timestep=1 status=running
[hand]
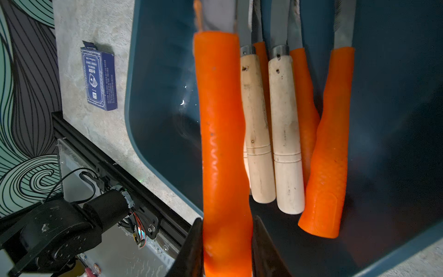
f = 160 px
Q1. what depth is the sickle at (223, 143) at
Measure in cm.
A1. 7.5

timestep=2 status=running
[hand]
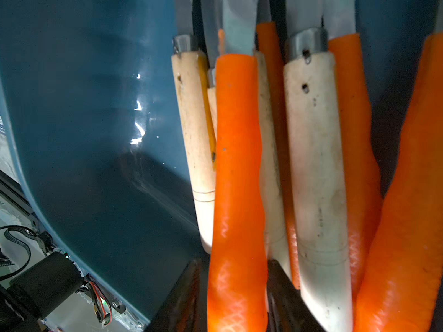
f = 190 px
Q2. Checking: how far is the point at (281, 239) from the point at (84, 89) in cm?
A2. 14.1

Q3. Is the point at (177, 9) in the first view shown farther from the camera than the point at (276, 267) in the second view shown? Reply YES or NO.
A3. YES

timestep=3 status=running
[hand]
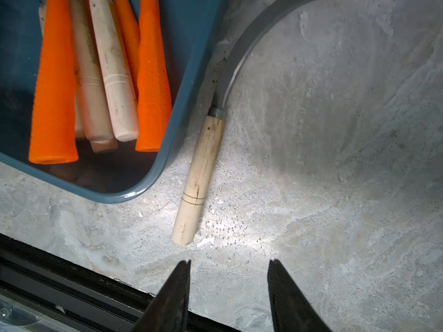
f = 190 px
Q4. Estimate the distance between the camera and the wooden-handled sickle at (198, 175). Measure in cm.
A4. 18.6

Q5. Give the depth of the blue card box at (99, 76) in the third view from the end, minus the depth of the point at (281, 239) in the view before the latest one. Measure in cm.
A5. 16.7

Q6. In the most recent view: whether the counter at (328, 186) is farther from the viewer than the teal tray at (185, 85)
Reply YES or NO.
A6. YES

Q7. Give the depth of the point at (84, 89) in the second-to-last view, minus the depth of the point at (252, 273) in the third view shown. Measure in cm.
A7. -9.3

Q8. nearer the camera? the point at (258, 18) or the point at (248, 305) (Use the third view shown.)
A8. point at (258, 18)

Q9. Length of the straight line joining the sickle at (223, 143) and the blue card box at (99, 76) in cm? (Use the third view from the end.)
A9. 29.5

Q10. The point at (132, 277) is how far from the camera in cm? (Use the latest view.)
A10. 23.2

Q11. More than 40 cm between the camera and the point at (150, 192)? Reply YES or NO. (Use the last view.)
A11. NO

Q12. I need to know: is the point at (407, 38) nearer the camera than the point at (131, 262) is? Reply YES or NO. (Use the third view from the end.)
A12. YES

